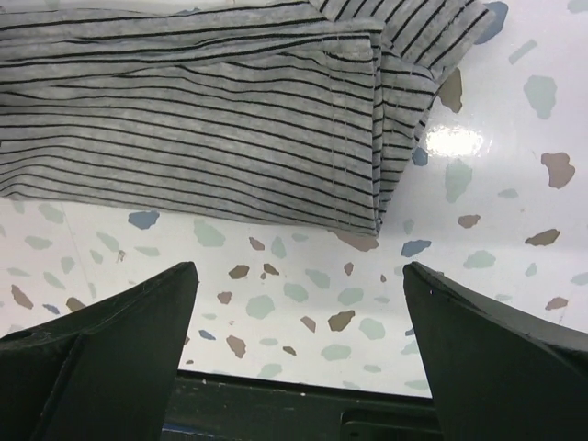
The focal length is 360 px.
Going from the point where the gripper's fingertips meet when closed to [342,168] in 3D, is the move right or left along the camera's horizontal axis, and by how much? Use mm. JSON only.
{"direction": "right", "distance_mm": 19}

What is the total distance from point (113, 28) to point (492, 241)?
0.200 metres

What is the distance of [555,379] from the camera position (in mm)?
60

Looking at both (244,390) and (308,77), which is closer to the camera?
(308,77)

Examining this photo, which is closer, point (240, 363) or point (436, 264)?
point (436, 264)

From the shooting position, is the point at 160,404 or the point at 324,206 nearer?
the point at 160,404

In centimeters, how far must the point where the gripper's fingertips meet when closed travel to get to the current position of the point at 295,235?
4.7

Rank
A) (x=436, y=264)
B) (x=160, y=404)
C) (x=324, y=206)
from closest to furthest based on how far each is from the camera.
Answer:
(x=160, y=404), (x=324, y=206), (x=436, y=264)

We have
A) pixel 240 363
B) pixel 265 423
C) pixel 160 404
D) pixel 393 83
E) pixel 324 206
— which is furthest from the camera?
pixel 265 423

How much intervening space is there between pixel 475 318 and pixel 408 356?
0.154m

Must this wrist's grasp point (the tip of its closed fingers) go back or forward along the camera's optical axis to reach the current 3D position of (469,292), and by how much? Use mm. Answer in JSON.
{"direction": "back", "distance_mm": 43}

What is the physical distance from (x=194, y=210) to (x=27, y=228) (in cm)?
11.1

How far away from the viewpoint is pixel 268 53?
0.482 feet

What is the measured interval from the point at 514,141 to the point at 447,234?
0.173 ft

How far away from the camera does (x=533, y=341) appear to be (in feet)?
0.222

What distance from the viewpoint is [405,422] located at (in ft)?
0.832

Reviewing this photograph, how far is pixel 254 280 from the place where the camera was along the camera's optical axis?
21.2cm

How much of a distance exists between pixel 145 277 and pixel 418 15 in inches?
7.83

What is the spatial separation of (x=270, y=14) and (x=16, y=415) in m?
0.146

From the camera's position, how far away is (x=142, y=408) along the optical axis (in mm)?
100

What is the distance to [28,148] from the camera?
18.1 centimetres

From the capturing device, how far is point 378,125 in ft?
0.480

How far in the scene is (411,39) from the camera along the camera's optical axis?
13.6cm

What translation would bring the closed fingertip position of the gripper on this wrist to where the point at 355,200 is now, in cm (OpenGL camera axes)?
(2.5, 2.9, -1.1)

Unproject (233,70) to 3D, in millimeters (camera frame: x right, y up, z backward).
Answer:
(-29, 67, -154)

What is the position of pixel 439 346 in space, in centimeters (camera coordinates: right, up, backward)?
(4.3, -3.7, -11.1)

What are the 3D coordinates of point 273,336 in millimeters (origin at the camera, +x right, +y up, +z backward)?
(-18, -71, -233)
